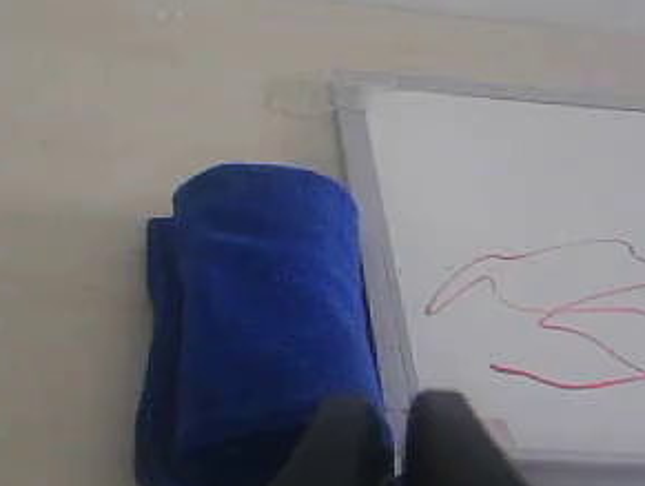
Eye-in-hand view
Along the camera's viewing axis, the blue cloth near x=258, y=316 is 35.9 cm out.
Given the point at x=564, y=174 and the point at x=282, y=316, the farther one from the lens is the point at x=564, y=174.
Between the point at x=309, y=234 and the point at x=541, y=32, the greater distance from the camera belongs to the point at x=541, y=32.
